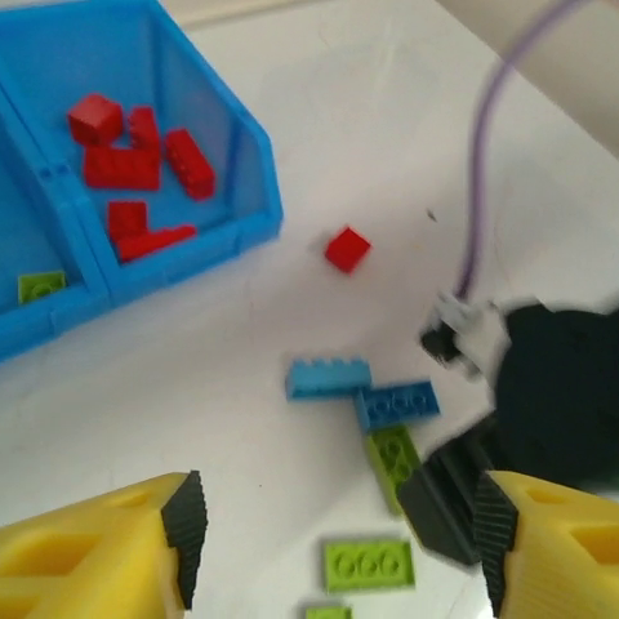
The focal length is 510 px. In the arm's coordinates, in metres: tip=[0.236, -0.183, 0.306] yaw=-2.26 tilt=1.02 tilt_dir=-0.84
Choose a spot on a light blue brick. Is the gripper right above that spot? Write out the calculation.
Light blue brick: at (329, 378)
Going straight down, the gripper lands at: (235, 587)
Error right in the image ≈ 0.056 m
Error up in the image ≈ 0.141 m
Image right, in the arm's axes = (cos(yaw), sin(yaw)) = (cos(-2.26), sin(-2.26)) = (-0.636, -0.772)
Image up, in the arm's axes = (-sin(yaw), cos(yaw)) = (0.772, -0.636)
Move = error right × image right + error up × image up = 0.056 × (-0.636, -0.772) + 0.141 × (0.772, -0.636) = (0.073, -0.133) m
New position = tip + move = (0.236, -0.183) + (0.073, -0.133) = (0.309, -0.316) m
Distance to move = √(0.073² + (-0.133)²) = 0.152 m
Lined up (within 0.02 m)? 0.152 ≥ 0.02, so no
